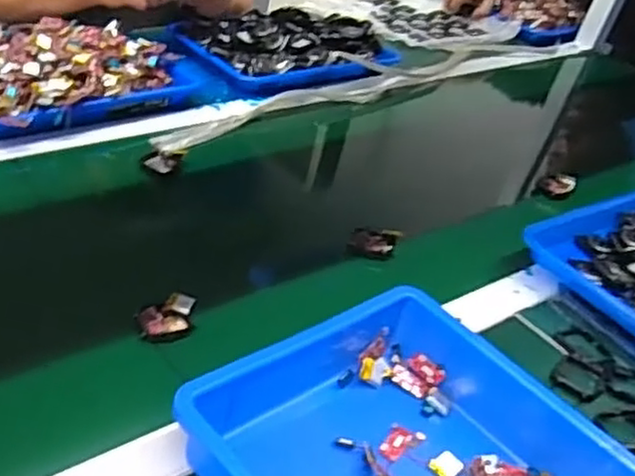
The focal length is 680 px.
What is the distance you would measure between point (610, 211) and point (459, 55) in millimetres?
515

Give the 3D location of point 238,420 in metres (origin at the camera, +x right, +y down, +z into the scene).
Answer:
(-0.057, 0.129, 0.481)

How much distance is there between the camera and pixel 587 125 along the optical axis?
5.618 ft

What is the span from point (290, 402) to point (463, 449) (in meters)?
0.130

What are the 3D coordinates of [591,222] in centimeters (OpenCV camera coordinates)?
(29.4, -1.7, 82.7)

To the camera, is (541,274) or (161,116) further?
(161,116)

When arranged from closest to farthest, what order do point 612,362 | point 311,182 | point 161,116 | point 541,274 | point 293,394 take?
1. point 293,394
2. point 612,362
3. point 541,274
4. point 161,116
5. point 311,182

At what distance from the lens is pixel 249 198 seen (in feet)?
7.773

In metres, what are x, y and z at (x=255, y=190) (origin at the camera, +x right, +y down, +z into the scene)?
(-0.224, -0.164, 2.379)

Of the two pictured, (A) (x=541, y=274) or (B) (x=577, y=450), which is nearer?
(B) (x=577, y=450)

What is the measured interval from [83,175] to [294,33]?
45.5cm

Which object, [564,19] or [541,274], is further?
[564,19]

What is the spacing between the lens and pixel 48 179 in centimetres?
76.4

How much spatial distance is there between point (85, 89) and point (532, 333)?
56.5cm

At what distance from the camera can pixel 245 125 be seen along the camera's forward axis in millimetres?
897

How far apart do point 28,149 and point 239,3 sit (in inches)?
22.42

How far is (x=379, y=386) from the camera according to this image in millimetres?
561

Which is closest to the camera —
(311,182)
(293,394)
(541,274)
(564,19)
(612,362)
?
(293,394)

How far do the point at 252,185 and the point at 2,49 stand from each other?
159.7cm

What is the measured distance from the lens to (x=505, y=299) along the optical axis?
2.355ft

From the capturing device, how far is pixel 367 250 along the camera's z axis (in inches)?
28.70

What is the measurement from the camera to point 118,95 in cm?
82.8

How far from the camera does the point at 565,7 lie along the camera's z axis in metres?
1.483
